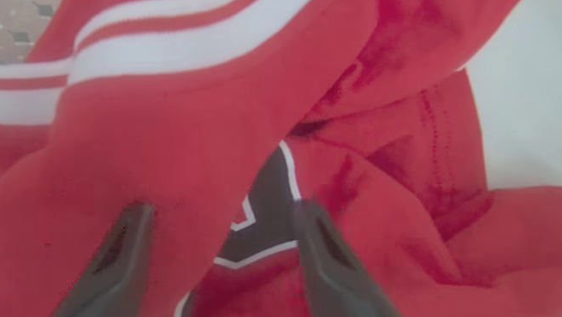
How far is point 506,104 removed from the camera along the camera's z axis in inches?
6.99

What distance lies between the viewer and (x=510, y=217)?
14.8 centimetres

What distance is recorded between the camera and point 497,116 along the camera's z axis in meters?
0.177

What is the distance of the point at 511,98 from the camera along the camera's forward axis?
0.583 ft
